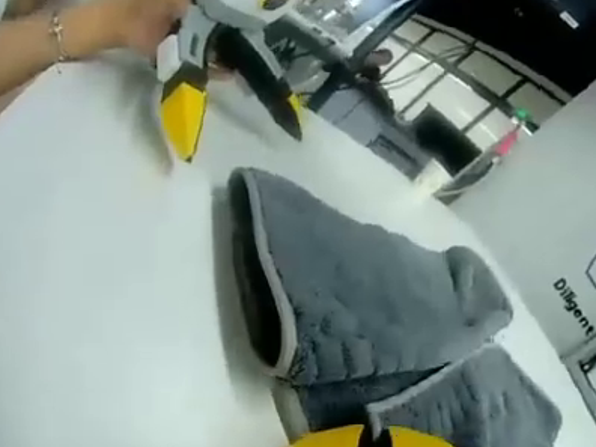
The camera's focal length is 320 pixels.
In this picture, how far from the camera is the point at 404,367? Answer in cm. roughly 16.1 cm
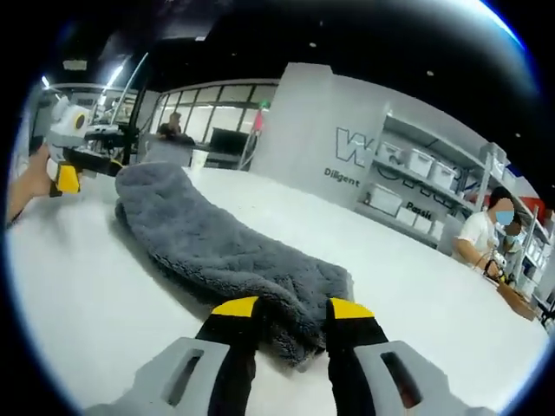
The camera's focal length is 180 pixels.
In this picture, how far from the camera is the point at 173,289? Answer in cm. roughly 14.1 cm
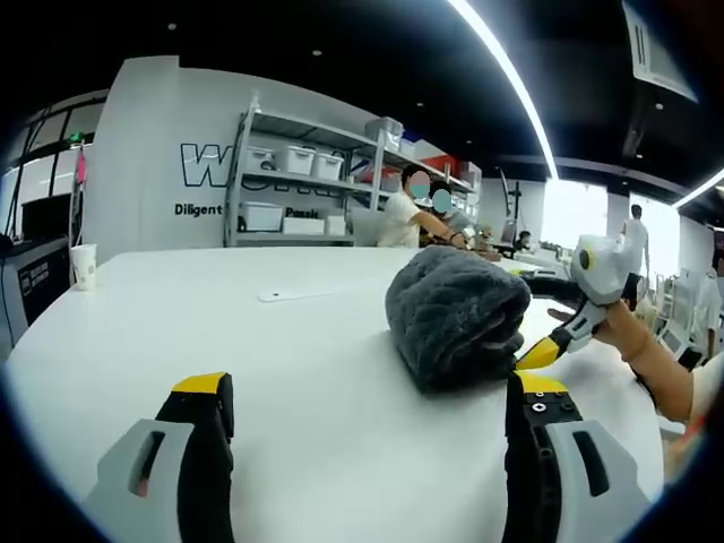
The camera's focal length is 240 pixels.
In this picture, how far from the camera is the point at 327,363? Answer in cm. roughly 22.1 cm
